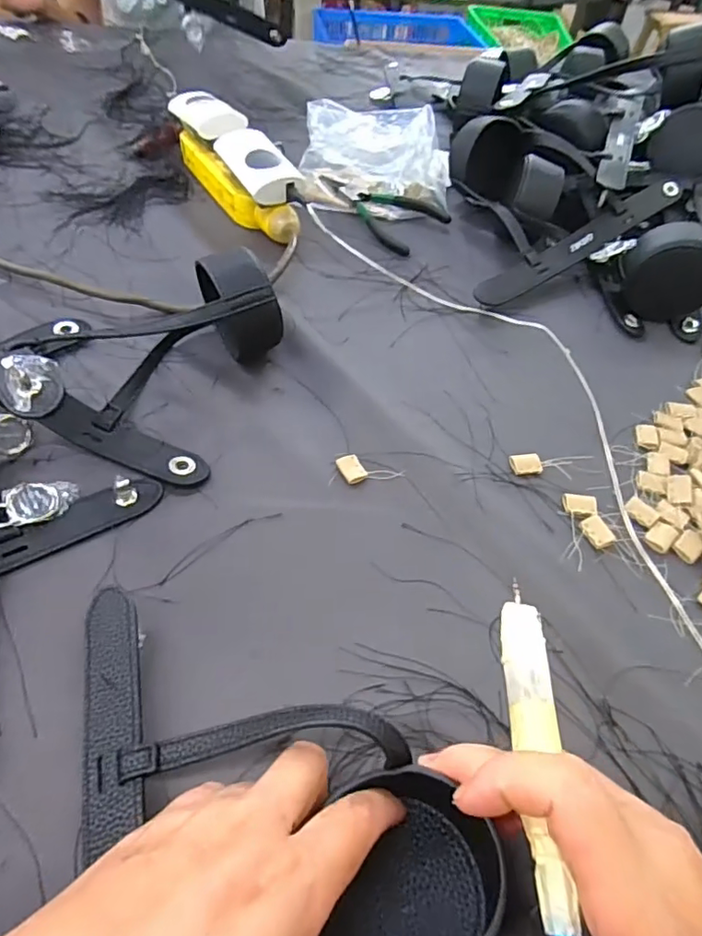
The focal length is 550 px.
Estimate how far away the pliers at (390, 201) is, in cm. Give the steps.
Edges: (330, 187), (450, 216)
Physical size across the line of sight ≈ 12.9 cm
Apparent size = √((450 - 330)² + (216 - 187)²) = 123 px
Distance = focal length · physical size / apparent size = 550 · 12.9 / 123 = 57.7 cm
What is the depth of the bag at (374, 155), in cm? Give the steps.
Edges: (298, 163), (448, 163)
Physical size across the line of sight ≈ 15.9 cm
Apparent size = 448 - 298 = 150 px
Distance = focal length · physical size / apparent size = 550 · 15.9 / 150 = 58.3 cm
